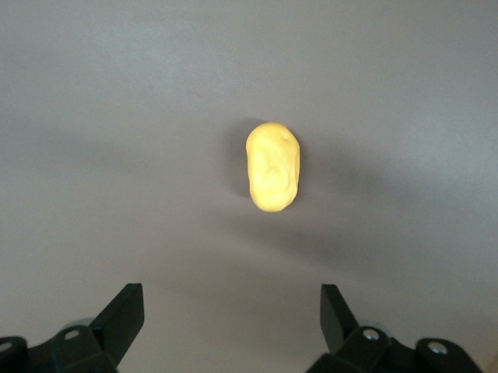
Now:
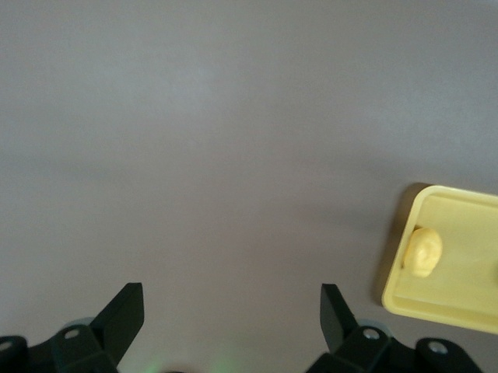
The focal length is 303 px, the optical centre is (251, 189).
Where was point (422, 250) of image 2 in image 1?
out of view
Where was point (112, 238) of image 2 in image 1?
[96, 285]
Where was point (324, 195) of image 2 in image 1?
[443, 274]
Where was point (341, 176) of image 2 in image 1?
[476, 251]
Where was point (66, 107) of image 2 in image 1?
[46, 65]
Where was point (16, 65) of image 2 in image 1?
out of view
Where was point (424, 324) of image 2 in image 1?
out of view
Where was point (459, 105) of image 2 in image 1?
out of view
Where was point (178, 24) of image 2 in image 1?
out of view
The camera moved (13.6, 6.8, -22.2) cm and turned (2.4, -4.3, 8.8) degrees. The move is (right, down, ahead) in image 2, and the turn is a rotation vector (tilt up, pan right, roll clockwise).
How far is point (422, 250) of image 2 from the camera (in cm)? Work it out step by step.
Match in image 1: out of view, so can't triangulate
Depth by eye ≈ 53.7 cm
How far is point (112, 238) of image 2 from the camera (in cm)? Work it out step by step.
Match in image 1: (96, 285)
Lens distortion: small
Without the rotation = (96, 285) rotated by (-2.4, 4.3, -8.8) degrees = (138, 316)
Shift in y = 316 - 238 = 78 px
Pixels from centre = 316 - 189 = 127 px
Depth = (focal length * move down - pixels from centre * move ahead) / shift = (303 * 6.8 - 127 * (-22.2)) / 78 = (2060.4 - (-2819.4)) / 78 = 4879.8 / 78 = 62.6 cm
